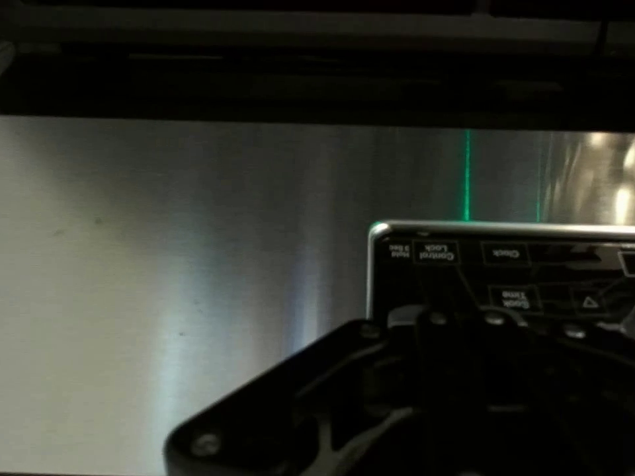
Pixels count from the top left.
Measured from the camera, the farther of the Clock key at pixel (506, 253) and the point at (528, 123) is the point at (528, 123).
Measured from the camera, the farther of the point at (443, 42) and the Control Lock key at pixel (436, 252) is the point at (443, 42).
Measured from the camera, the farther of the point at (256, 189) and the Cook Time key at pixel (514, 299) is the point at (256, 189).
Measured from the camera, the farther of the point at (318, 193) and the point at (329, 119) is the point at (329, 119).
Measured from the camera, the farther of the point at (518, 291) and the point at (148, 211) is the point at (148, 211).
